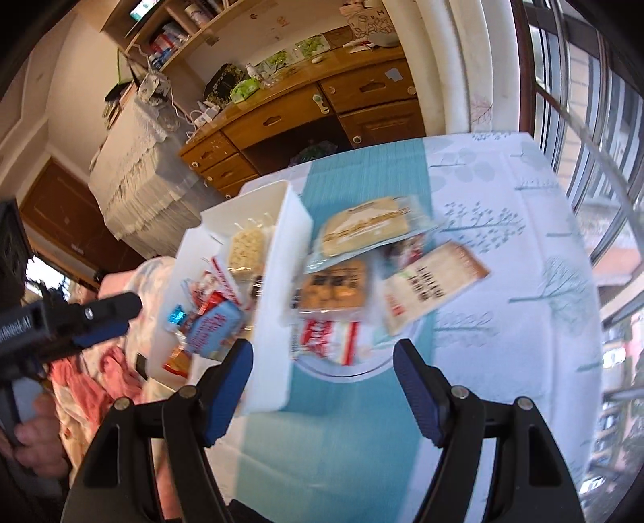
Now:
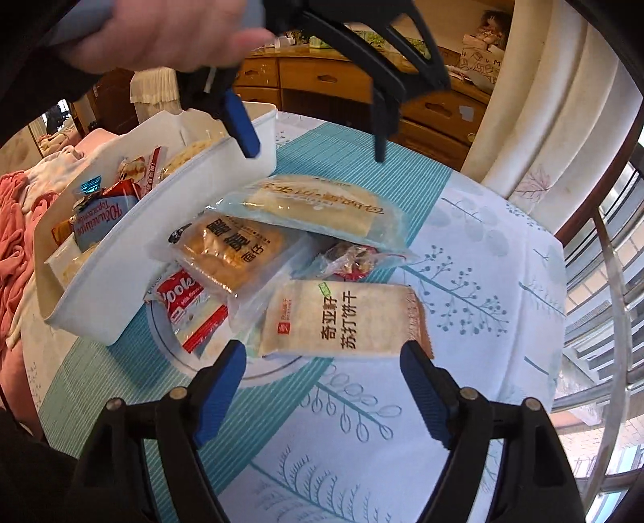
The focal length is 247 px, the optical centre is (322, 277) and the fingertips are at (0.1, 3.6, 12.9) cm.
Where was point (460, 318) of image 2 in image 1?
[490, 238]
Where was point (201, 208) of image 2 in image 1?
[293, 277]
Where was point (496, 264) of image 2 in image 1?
[492, 187]
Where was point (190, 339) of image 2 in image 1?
[346, 357]
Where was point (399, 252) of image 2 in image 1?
[433, 227]
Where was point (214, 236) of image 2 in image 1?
[321, 286]
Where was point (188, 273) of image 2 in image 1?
[317, 320]
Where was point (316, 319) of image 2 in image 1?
[412, 294]
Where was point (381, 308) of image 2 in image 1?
[444, 263]
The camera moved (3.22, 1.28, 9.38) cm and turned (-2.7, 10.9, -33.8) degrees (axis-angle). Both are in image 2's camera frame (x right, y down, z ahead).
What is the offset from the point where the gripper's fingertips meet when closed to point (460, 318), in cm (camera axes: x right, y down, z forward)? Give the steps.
Match in image 1: (490, 238)
Lens distortion: too large to triangulate
Depth by eye ≈ 19.3 cm
Right of the camera ≈ 12.3 cm
Down from the camera ≈ 3.7 cm
Offset = (right, down, depth) − fingertips = (12.3, 3.7, 19.3) − (0.1, 3.6, 12.9) = (12.2, 0.1, 6.4) cm
If I closed now, would that point be between the fingertips? no
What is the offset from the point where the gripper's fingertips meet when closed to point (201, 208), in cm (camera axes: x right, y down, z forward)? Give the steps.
Match in image 1: (293, 277)
Lens distortion: too large to triangulate
Depth by eye ≈ 20.8 cm
Right of the camera ≈ -11.5 cm
Down from the camera ≈ -6.5 cm
Offset = (right, down, depth) − fingertips = (-11.5, -6.5, 20.8) − (0.1, 3.6, 12.9) = (-11.6, -10.1, 7.9) cm
If I closed now, would that point be between the fingertips? no
